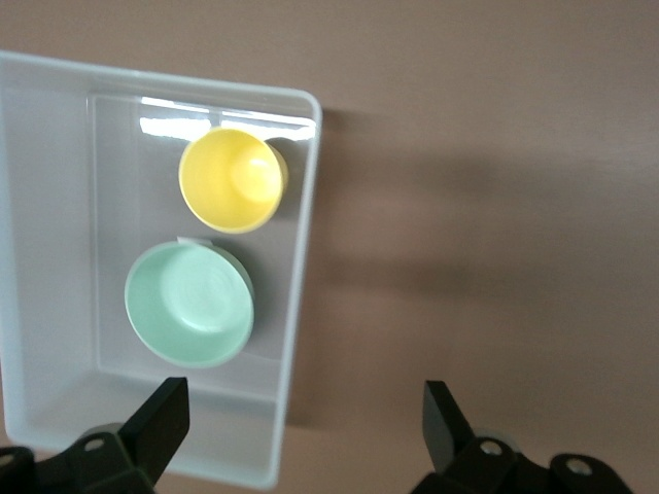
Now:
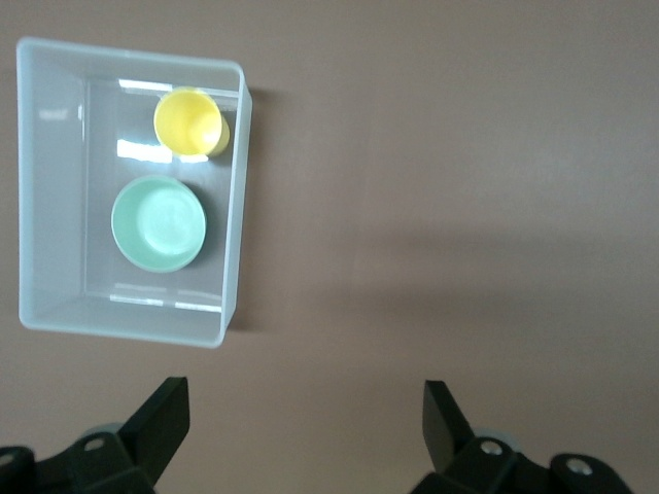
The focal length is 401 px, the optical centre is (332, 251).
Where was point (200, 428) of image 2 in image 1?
out of view
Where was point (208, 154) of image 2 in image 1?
[260, 214]
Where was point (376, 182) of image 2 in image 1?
[500, 253]
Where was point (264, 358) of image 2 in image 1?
[325, 466]
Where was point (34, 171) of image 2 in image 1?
[18, 237]
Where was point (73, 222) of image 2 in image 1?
[81, 287]
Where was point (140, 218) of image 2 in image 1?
[166, 285]
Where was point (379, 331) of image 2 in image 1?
hidden
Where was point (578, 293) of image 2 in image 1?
out of view
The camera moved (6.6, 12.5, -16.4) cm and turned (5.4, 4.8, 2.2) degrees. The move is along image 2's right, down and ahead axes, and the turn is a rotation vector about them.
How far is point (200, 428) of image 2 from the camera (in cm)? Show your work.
Match in image 1: out of view, so can't triangulate
Depth ≈ 59.9 cm
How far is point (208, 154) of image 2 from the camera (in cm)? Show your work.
Match in image 1: (260, 214)
Lens distortion: small
With the camera's turn undone = (260, 214) rotated by (-5.4, -4.8, -2.2) degrees = (224, 255)
Disparity in y = 255 - 154 = 101 px
Pixels from centre = 255 - 251 = 4 px
Depth = (focal length × move down - pixels from centre × move ahead) / disparity = (401 × 12.5 - 4 × (-16.4)) / 101 = (5012.5 - (-65.6)) / 101 = 5078.1 / 101 = 50.3 cm
